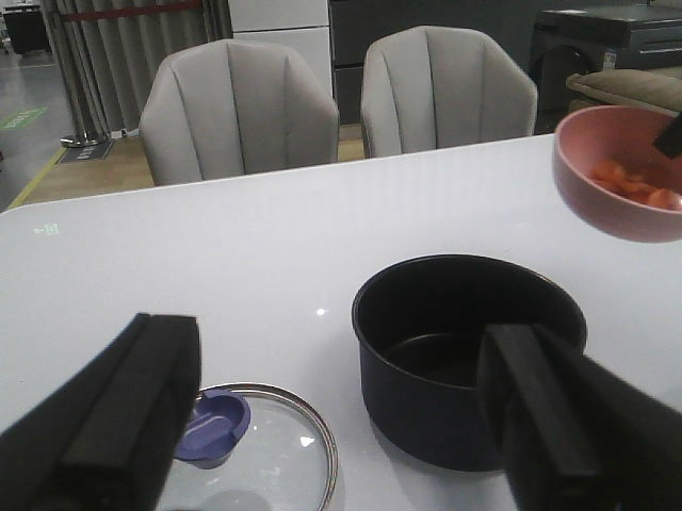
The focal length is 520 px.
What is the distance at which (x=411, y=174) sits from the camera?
0.891m

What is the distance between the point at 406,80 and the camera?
139.3cm

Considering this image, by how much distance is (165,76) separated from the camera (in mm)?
1280

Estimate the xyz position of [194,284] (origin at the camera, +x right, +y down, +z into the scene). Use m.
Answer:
(-0.174, 0.063, 0.619)

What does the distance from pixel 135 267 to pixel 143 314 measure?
1.990 feet

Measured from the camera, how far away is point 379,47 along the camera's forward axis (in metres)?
1.379

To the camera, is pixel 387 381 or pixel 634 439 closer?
pixel 634 439

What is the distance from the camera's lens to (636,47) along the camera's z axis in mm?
1871

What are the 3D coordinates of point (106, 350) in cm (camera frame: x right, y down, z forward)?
(-4.0, 2.0, 8.8)

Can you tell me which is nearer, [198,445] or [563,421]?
[563,421]

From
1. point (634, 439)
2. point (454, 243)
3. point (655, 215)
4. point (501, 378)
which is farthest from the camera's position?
point (454, 243)

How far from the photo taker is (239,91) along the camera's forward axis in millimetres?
1360

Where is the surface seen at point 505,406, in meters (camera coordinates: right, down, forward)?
(0.030, 0.032, 0.096)

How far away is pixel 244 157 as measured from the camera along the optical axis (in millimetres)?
1402

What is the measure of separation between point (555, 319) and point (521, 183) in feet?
1.515

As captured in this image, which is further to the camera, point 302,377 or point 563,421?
point 302,377

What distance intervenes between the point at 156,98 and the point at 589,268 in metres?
1.039

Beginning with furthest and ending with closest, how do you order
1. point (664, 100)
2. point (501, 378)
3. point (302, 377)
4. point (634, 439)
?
1. point (664, 100)
2. point (302, 377)
3. point (501, 378)
4. point (634, 439)

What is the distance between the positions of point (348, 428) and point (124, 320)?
0.941ft

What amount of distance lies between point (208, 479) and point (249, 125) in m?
1.105

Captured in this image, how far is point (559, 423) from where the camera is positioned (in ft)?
0.272

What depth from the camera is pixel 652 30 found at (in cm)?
185.0

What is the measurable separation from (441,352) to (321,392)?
0.381 ft
